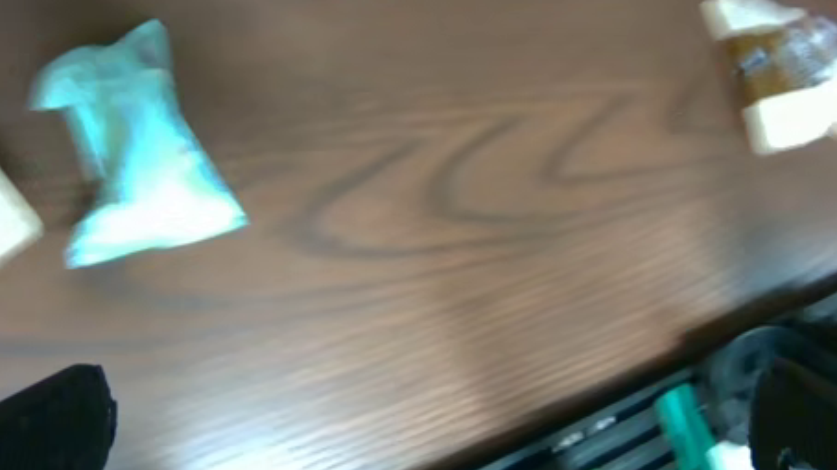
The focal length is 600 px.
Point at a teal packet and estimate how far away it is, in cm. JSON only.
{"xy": [166, 207], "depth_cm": 30.4}
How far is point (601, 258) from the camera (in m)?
0.443
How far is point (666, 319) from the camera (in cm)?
45.4
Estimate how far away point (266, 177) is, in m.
0.362
